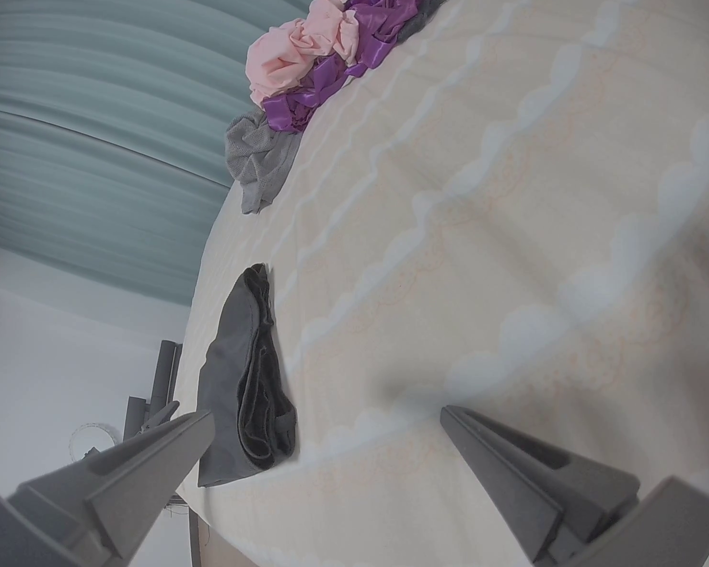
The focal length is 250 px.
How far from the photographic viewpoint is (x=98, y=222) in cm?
134.6

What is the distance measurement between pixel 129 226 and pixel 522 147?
7.789 ft

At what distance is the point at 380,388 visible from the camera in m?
0.119

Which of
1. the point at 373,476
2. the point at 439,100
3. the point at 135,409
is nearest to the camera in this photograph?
the point at 373,476

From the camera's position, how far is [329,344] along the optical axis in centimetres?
16.2

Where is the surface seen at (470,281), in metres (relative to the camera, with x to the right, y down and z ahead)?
(0.049, -0.001, 0.101)

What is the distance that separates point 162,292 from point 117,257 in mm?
611

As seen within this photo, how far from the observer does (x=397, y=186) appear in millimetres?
153

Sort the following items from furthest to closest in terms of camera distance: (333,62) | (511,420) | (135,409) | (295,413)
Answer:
(135,409) > (333,62) > (295,413) > (511,420)

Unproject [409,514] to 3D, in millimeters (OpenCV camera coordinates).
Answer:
(27, 98, 82)

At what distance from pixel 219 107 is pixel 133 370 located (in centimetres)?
256.7

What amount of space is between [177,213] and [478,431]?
209.9 centimetres

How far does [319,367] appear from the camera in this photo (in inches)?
6.42

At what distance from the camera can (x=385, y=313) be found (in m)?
0.133

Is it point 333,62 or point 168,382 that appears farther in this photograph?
point 168,382

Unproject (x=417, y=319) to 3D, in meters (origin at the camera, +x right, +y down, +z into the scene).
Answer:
(0.030, 0.017, 0.116)

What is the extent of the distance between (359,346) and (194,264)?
2354mm

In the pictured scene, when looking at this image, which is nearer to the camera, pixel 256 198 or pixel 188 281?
pixel 256 198

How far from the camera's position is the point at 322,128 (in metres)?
0.308

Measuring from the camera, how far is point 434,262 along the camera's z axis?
0.118 meters

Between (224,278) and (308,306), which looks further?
(224,278)

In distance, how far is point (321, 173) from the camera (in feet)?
0.843

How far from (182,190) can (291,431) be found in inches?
74.26
